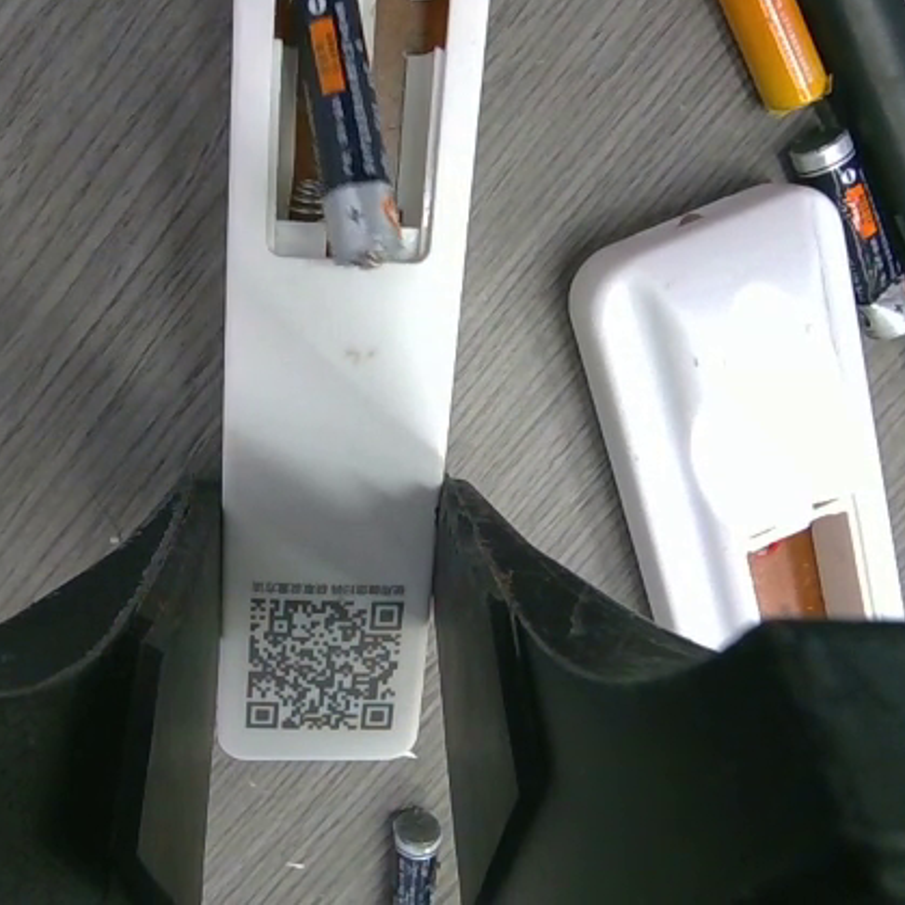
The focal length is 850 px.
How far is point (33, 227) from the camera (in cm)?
13.5
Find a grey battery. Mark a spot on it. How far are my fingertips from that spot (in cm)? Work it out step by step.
Where the fingertips would meet: at (328, 495), depth ≈ 14.9 cm
Grey battery: at (824, 158), depth ≈ 14.8 cm
Ahead = object depth - fingertip depth = 14.8 - 14.9 = -0.1 cm
Right of the fingertips ≈ 8.7 cm
Down from the fingertips ≈ -5.9 cm
Distance = sqrt(ahead^2 + right^2 + down^2) = sqrt((-0.1)^2 + 8.7^2 + (-5.9)^2) = 10.5 cm
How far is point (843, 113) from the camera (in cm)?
14.9
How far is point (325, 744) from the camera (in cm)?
14.3
